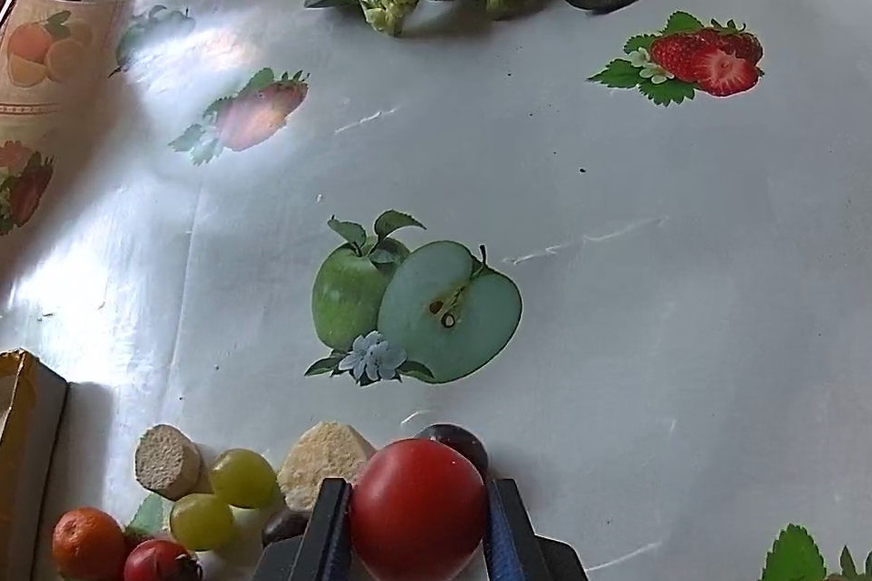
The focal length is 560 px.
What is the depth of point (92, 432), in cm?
26.9
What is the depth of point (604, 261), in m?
0.20
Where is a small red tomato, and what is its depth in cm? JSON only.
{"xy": [417, 511], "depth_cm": 10.4}
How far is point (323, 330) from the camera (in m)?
0.24
